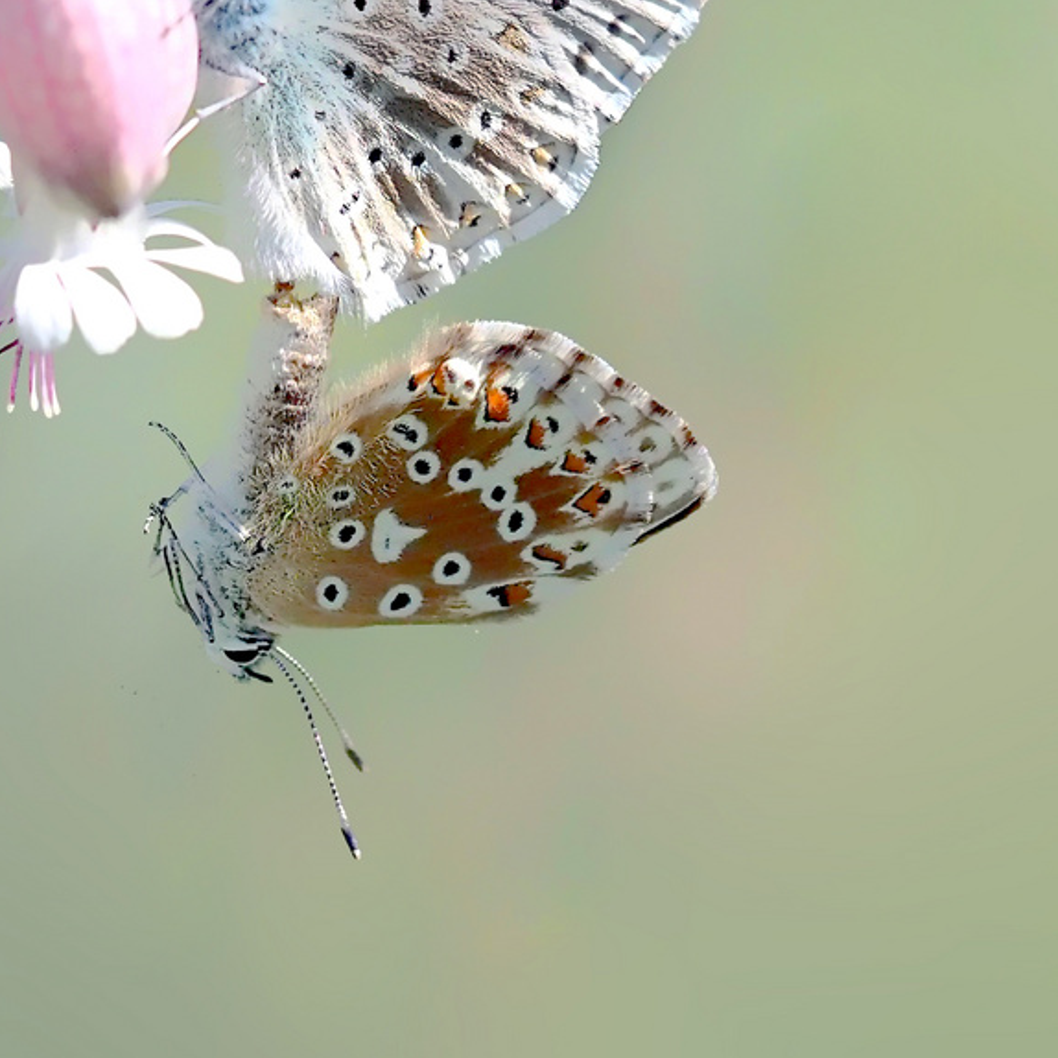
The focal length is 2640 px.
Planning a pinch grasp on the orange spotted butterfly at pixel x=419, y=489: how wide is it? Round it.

around 2 cm

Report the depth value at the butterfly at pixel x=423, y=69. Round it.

around 11 cm

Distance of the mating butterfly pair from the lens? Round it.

around 11 cm

